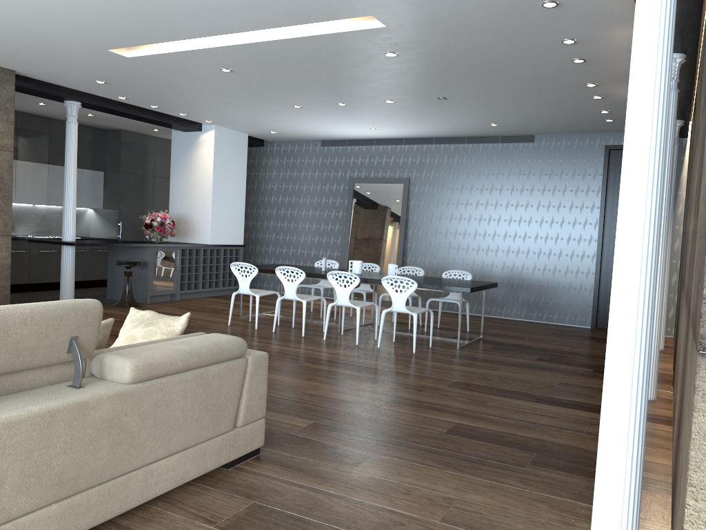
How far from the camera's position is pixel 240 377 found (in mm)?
3240

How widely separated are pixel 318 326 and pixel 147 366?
5614 millimetres

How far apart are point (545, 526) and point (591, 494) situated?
0.52 metres

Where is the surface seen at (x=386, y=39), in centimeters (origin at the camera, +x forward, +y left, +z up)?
(540, -30, 199)

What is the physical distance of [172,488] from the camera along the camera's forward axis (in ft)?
9.32

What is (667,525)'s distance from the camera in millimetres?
2861

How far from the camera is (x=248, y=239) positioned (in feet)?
41.0

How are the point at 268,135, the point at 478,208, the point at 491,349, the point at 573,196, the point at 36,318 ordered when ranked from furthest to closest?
the point at 268,135 > the point at 478,208 > the point at 573,196 > the point at 491,349 > the point at 36,318

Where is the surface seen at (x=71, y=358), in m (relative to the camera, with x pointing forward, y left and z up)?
(2.56, 1.18, -0.39)

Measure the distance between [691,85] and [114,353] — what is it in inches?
232

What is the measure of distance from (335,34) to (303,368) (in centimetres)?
301

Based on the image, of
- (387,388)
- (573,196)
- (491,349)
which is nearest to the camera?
(387,388)

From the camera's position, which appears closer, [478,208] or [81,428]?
[81,428]

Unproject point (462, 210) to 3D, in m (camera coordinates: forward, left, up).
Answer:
(10.39, -1.87, 0.93)

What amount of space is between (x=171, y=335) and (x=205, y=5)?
277 cm

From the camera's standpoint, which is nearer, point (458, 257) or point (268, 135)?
point (458, 257)

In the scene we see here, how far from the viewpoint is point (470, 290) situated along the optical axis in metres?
6.89

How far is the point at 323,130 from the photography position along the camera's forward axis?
10.5m

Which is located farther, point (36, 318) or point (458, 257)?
point (458, 257)

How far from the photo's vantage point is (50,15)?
17.2 ft

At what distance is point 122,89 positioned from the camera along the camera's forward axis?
8.06 metres

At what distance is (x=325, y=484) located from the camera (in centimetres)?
311

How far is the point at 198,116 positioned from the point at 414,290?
5141 mm
